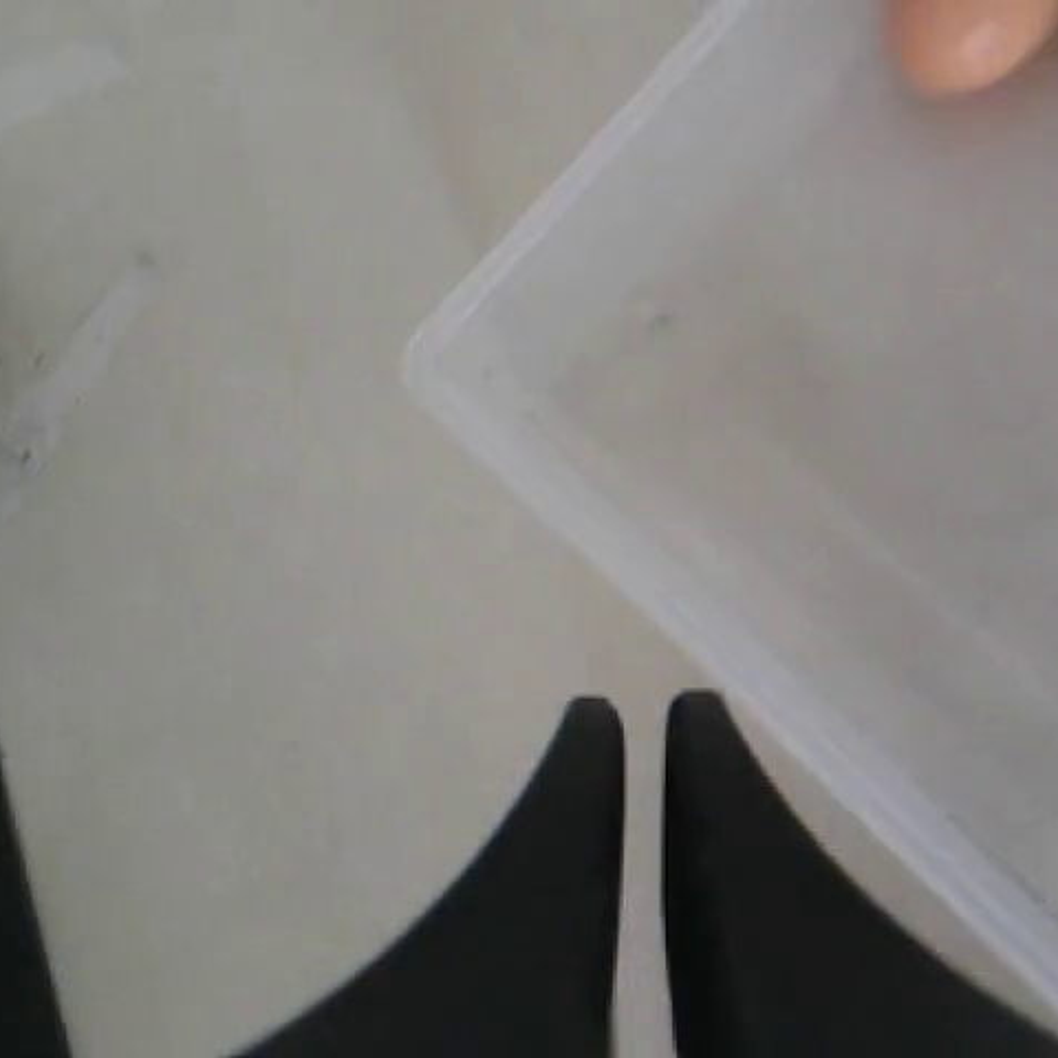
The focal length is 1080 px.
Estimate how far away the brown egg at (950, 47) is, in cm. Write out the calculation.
Real size ≈ 3.4 cm
Opposite edges: (893, 47), (1039, 47)
Size in the image = 1039 - 893 = 146 px
Depth = focal length * real size / size in the image = 1080 * 3.4 / 146 = 25.2 cm
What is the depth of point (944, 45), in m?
0.26
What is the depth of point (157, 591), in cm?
32.5
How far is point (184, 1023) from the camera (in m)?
0.31
